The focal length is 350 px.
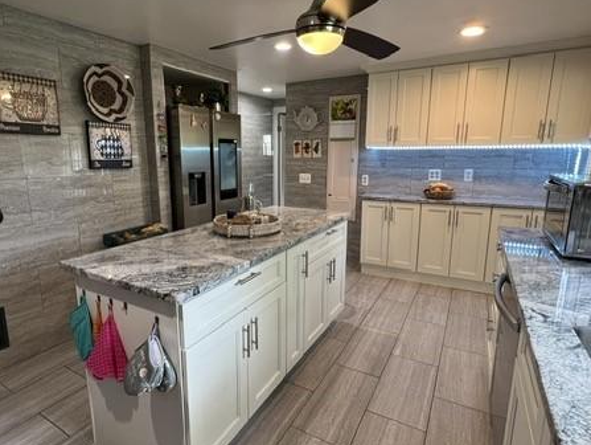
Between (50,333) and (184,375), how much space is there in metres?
1.83

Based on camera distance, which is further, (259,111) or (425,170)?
(259,111)

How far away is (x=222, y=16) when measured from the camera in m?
2.37

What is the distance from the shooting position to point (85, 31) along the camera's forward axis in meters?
2.56

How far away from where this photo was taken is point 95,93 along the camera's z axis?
8.61 ft

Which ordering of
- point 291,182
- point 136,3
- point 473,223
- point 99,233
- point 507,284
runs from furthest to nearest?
1. point 291,182
2. point 473,223
3. point 99,233
4. point 136,3
5. point 507,284

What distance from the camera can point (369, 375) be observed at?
7.69ft

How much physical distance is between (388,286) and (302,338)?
1872 mm

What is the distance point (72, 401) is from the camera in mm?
2000

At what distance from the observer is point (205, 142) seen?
346 cm

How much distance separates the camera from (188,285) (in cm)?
131

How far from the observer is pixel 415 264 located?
3.95 metres

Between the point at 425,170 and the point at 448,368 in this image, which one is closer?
the point at 448,368

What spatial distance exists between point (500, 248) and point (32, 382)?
303 centimetres

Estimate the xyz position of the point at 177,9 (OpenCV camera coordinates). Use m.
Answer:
(-0.79, -1.42, 2.26)

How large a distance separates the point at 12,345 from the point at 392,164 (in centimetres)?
400

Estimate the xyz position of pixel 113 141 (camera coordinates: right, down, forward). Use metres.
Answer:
(-1.52, -0.68, 2.79)

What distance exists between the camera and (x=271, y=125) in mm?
5966

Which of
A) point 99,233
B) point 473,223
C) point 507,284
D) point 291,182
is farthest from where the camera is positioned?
point 291,182

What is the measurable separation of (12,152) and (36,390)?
152 centimetres

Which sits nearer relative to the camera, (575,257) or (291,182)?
(575,257)

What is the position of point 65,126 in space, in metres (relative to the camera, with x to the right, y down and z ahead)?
(-1.72, -0.72, 2.48)

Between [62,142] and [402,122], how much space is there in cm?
324
